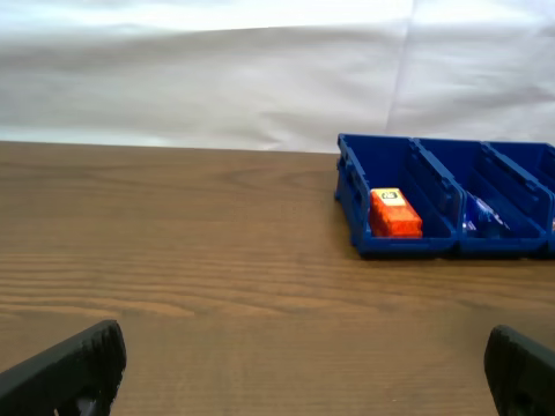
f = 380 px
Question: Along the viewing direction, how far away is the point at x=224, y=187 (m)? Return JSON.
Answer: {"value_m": 0.511}

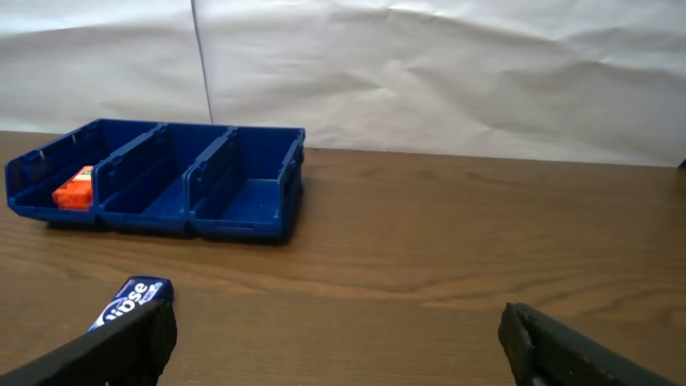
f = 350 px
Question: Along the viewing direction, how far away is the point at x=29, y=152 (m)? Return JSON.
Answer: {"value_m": 0.386}

